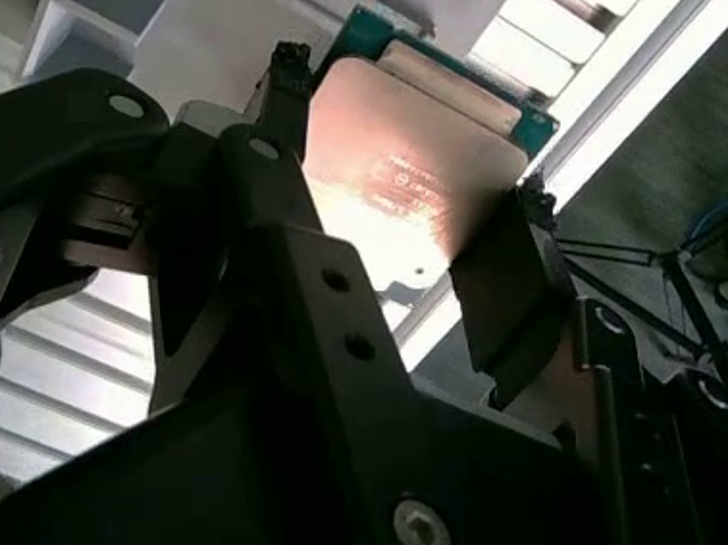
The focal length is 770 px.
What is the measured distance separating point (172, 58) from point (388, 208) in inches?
6.89

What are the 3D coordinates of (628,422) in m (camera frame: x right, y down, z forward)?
(0.031, 0.018, 0.093)

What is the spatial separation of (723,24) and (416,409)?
270 mm

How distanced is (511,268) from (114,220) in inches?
2.82

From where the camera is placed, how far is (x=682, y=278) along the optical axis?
1240 millimetres

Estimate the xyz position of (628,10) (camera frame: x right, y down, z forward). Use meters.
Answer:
(0.100, -0.099, 0.283)

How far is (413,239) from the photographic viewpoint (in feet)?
0.503

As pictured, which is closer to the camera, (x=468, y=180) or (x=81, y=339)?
(x=468, y=180)

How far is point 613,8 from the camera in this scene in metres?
0.282

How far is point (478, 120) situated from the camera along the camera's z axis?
0.453 ft

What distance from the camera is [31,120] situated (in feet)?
0.297

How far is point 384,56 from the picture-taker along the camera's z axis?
0.428ft

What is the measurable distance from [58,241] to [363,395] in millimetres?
51

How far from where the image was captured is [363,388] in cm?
7.4

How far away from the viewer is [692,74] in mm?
1195

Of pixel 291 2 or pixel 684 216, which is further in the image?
pixel 684 216

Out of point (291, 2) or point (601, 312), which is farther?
point (291, 2)
